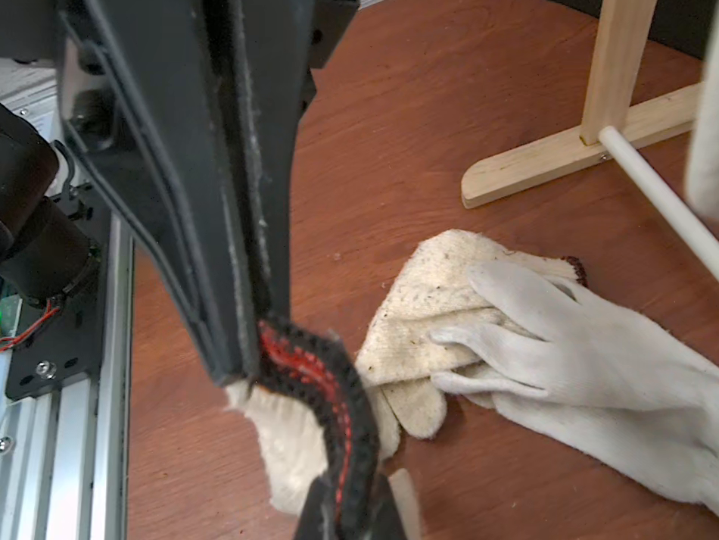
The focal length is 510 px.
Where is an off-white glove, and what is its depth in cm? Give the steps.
Pixel: (599, 382)
Opposite edges: (627, 474), (693, 352)
Size in pixels = sqrt((693 - 627)^2 + (474 - 352)^2) = 139 px
Actual size: about 7.2 cm
Depth = focal length * actual size / size in pixels = 510 * 7.2 / 139 = 26.4 cm
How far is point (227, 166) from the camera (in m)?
0.103
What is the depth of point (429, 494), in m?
0.275
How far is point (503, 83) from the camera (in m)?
0.456
